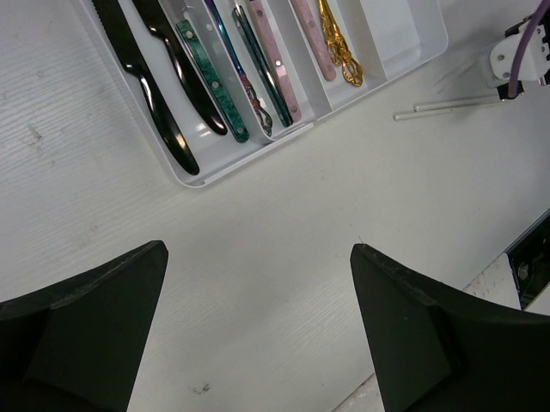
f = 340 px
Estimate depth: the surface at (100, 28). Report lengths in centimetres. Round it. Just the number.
26
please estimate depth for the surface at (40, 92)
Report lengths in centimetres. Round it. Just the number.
25
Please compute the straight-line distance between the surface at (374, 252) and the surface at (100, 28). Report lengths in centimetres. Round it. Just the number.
27
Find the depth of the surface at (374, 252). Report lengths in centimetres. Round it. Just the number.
13
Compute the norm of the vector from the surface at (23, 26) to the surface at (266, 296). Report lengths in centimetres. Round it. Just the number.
31
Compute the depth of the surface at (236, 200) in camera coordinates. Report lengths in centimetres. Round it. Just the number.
33
